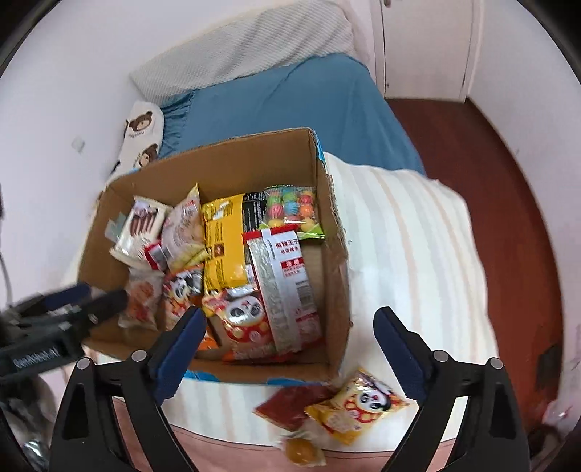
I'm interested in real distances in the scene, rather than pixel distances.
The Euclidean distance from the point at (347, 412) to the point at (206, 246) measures 28 centimetres.
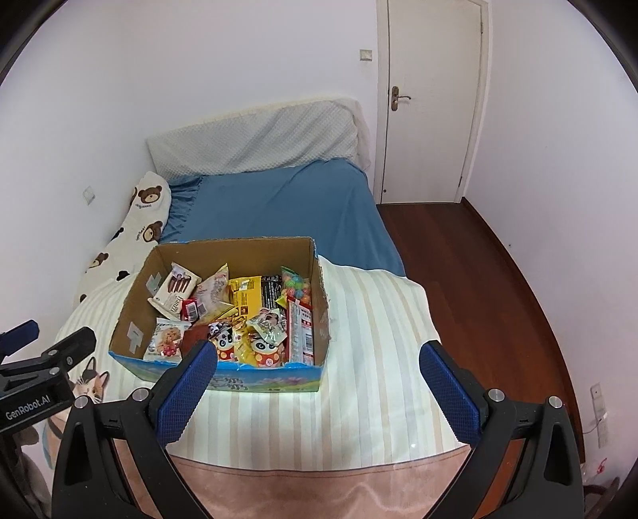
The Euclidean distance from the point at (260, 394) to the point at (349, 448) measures 17 centimetres.
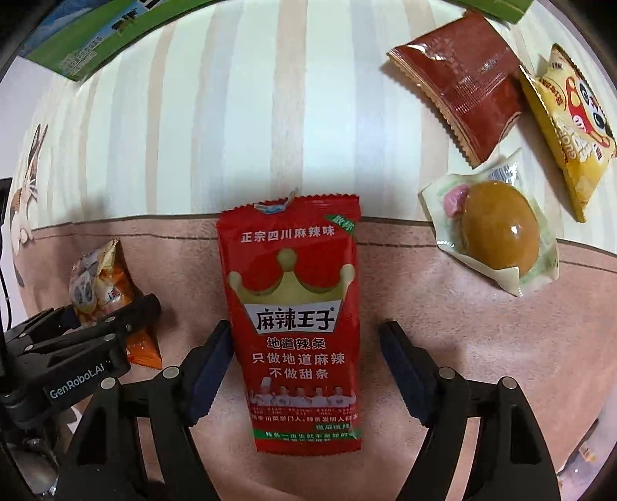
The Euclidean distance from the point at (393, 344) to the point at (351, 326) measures 2 centimetres.
